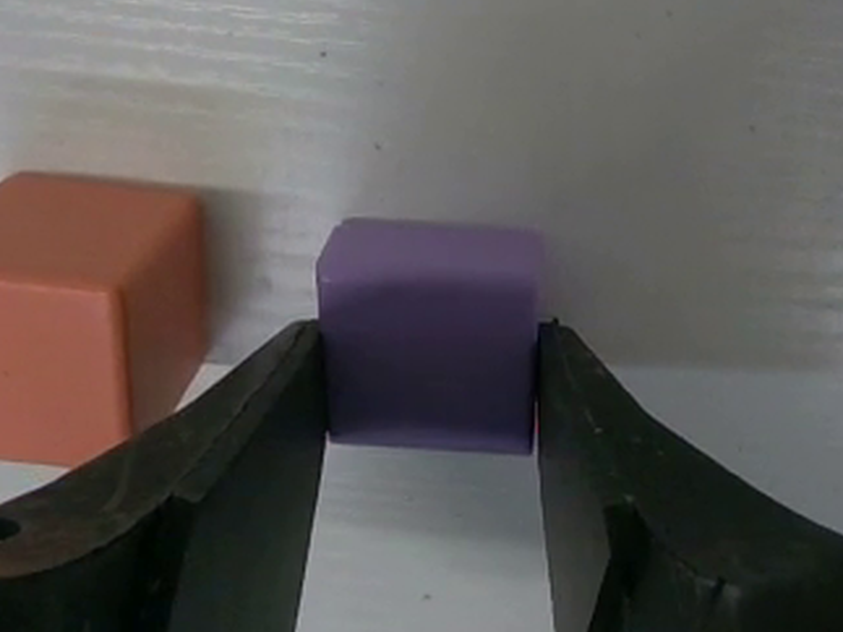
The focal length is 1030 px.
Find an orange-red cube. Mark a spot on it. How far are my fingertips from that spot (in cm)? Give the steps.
Where the fingertips would meet: at (429, 348), depth ≈ 14.9 cm
Orange-red cube: at (43, 317), depth ≈ 12.5 cm
Ahead = object depth - fingertip depth = 12.5 - 14.9 = -2.4 cm
Right of the fingertips ≈ -4.7 cm
Down from the fingertips ≈ -0.7 cm
Distance = √(ahead² + right² + down²) = √((-2.4)² + (-4.7)² + (-0.7)²) = 5.3 cm
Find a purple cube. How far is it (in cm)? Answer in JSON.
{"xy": [429, 330], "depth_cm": 13.7}
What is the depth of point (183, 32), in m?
0.139
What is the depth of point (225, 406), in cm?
10.7
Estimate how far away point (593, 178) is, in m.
0.141
